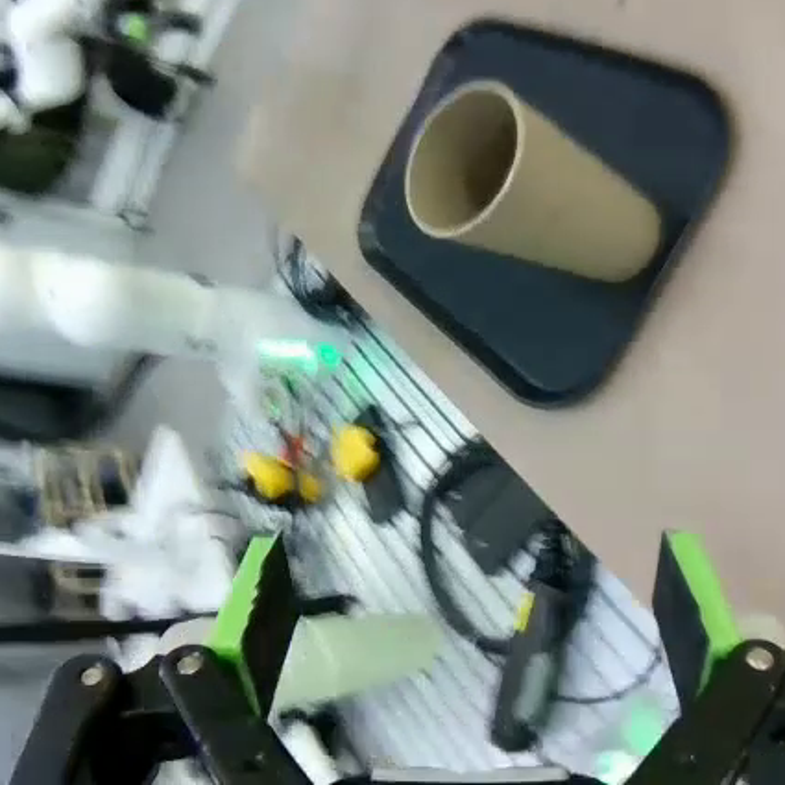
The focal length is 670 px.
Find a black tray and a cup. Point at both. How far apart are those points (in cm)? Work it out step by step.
Black tray: pixel (547, 331), depth ≈ 48.8 cm
Cup: pixel (473, 170), depth ≈ 39.4 cm
Gap across the image ≈ 10.9 cm
Depth gap = 48.8 - 39.4 = 9.4 cm
Distance = sqrt(gap across the image^2 + depth gap^2) = sqrt(10.9^2 + 9.4^2) = 14.4 cm
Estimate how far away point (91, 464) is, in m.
3.106
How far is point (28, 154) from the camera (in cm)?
297.2
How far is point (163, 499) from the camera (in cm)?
110.0
